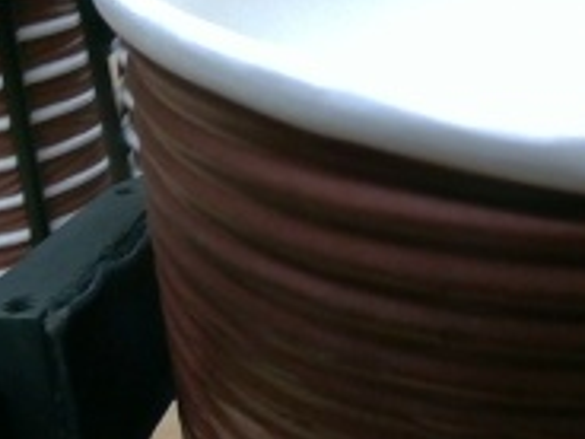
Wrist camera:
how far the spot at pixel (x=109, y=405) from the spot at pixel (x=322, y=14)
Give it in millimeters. approximately 63 mm
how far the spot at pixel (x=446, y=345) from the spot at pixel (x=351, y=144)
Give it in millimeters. approximately 16 mm
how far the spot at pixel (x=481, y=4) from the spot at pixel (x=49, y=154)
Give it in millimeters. approximately 181 mm
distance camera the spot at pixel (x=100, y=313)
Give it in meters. approximately 0.075 m
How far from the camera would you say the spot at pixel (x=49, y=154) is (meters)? approximately 0.255 m
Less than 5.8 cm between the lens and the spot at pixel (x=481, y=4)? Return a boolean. false
